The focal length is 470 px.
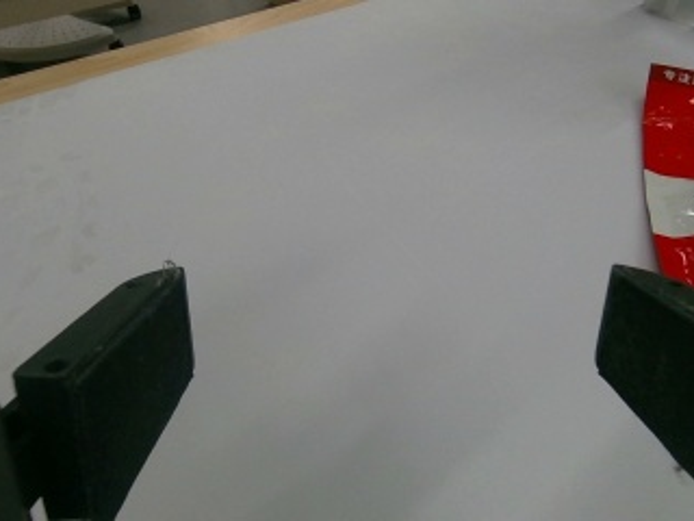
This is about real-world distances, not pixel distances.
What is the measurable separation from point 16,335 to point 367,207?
0.557 feet

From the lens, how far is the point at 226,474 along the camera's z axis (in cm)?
15.8

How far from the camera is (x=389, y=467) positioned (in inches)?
6.32

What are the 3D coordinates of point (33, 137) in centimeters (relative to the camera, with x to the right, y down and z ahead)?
(-19.5, -7.6, 29.0)

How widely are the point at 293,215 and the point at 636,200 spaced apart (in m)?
0.183

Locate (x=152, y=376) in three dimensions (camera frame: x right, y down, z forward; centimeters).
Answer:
(-3.3, 2.0, 7.9)

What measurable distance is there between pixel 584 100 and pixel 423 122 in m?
0.117

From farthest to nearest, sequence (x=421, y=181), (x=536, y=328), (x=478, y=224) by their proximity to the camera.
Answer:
(x=421, y=181) → (x=478, y=224) → (x=536, y=328)

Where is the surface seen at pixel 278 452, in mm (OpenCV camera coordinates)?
(-24, 67, 164)

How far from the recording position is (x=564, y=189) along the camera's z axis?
0.258 metres

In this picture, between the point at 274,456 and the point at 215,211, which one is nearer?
the point at 274,456

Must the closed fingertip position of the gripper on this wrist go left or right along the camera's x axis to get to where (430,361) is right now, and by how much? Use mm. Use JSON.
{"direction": "right", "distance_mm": 25}

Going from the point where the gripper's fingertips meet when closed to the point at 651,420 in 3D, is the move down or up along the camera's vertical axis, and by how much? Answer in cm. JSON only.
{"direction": "down", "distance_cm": 2.1}

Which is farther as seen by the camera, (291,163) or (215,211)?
(291,163)

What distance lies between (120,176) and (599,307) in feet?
0.837

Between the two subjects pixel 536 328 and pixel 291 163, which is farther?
pixel 291 163

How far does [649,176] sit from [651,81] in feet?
0.295

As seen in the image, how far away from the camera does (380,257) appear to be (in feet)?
0.740

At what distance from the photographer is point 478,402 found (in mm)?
176

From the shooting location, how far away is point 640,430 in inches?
6.64

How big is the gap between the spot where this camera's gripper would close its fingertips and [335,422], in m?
0.078

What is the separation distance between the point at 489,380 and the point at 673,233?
12.7 cm

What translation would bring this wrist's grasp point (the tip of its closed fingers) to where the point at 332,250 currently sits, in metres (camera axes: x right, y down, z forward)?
(-0.015, -0.012, 0.114)

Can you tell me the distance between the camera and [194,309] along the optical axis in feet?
0.671

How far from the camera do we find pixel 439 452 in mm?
164

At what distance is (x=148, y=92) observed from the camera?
32.8 centimetres

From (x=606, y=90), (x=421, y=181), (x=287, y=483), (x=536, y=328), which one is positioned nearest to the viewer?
(x=287, y=483)
